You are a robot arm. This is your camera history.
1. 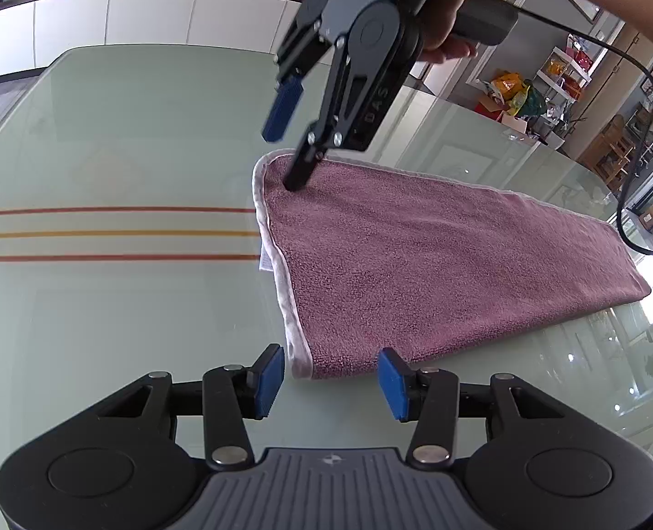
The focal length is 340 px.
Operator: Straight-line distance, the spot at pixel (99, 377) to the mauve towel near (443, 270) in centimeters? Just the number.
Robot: 21.1
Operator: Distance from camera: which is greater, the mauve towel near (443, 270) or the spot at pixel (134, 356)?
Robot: mauve towel near (443, 270)
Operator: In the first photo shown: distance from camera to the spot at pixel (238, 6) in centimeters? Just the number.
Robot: 107.8
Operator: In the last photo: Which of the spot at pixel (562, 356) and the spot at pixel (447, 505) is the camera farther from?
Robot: spot at pixel (562, 356)
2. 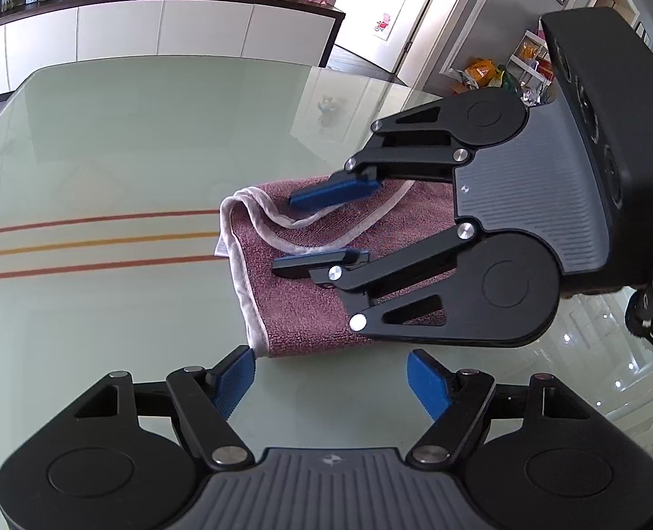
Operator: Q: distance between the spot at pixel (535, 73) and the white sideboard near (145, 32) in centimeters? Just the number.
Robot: 259.3
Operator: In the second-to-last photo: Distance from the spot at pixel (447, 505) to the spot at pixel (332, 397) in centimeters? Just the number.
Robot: 10.7
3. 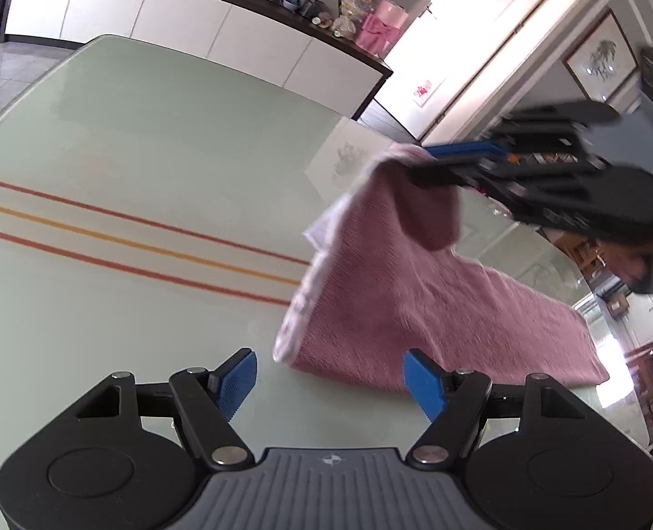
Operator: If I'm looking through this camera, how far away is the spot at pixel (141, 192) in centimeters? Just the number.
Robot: 18.1
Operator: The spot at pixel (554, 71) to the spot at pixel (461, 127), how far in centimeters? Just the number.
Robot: 89.3
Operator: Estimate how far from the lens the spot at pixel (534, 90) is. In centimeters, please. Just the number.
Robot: 189.0
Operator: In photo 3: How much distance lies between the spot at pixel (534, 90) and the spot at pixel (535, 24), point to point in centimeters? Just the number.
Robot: 51.9
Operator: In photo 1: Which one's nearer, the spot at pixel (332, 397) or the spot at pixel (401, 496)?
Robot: spot at pixel (401, 496)
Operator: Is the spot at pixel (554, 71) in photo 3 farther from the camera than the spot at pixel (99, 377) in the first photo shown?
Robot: Yes.
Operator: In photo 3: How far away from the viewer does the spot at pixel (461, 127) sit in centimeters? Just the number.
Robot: 213.0
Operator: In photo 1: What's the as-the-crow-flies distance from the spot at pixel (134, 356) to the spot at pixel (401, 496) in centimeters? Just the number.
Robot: 12.3
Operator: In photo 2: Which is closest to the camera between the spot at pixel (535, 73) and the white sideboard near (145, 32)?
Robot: white sideboard near (145, 32)
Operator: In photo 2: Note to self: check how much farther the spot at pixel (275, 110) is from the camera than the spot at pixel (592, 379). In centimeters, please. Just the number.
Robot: 9.4
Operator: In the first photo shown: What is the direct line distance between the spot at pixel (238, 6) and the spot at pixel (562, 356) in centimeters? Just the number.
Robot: 152.5
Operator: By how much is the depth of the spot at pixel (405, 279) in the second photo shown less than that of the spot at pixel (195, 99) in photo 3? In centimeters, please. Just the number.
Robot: 14.0
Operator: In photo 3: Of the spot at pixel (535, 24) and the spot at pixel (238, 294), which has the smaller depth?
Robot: spot at pixel (238, 294)
